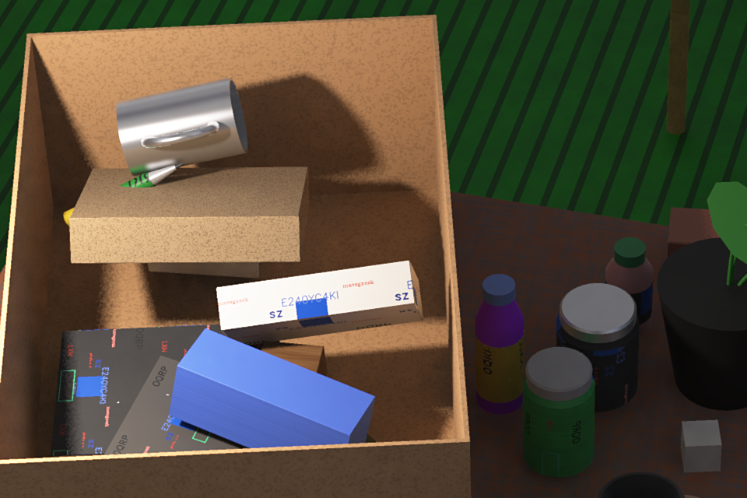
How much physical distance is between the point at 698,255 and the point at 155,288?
0.546 meters

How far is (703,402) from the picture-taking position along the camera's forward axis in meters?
2.903

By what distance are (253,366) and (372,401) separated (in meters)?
0.110

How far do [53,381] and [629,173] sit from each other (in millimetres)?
1734

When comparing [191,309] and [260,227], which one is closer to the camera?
[260,227]

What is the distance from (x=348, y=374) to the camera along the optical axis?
2.955m

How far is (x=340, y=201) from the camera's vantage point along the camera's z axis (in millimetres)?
3153

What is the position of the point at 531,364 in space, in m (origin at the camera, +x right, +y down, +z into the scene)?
(0.142, 0.104, 2.796)

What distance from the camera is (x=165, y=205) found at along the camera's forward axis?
9.438ft

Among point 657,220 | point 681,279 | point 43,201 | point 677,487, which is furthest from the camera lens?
point 657,220

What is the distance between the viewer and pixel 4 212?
14.829 feet

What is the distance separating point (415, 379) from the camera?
2947mm

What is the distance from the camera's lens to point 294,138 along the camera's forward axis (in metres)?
3.114

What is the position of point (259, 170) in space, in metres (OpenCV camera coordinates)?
(-0.110, -0.076, 3.000)

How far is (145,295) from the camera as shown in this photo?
3.053 meters

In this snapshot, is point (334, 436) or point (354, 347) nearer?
point (334, 436)

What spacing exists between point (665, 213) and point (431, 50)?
4.825ft
